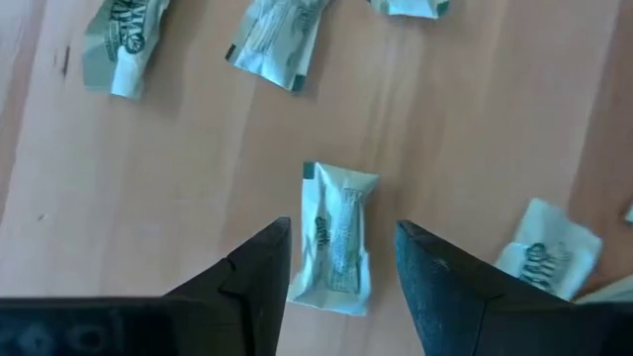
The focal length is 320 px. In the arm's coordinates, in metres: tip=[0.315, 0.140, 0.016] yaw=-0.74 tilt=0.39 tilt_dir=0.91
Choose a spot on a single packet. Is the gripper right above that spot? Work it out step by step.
Single packet: pixel (337, 237)
Where the gripper would land: (346, 231)
Offset right in the picture ≈ -0.003 m
Offset up in the picture ≈ -0.003 m
Picture right, in the arm's axes = (cos(yaw), sin(yaw)) = (cos(-0.74), sin(-0.74)) = (0.738, -0.674)
Picture up, in the arm's axes = (-sin(yaw), cos(yaw)) = (0.674, 0.738)
Move = offset right × picture right + offset up × picture up = -0.003 × (0.738, -0.674) + (-0.003) × (0.674, 0.738) = (-0.004, 0.000) m
New position = tip + move = (0.315, 0.140) + (-0.004, 0.000) = (0.311, 0.140) m
Distance to move = √((-0.004)² + 0.000²) = 0.004 m
Lined up (within 0.02 m)? 0.004 < 0.02, so yes
